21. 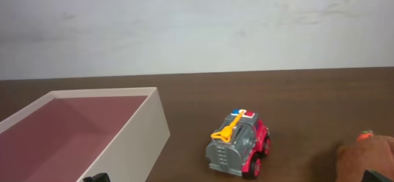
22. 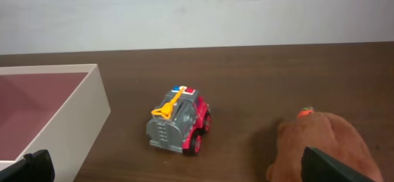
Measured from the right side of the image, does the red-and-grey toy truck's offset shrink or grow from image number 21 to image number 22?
grow
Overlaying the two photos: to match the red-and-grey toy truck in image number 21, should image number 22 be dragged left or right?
right
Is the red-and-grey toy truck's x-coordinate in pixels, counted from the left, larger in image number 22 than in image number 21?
no
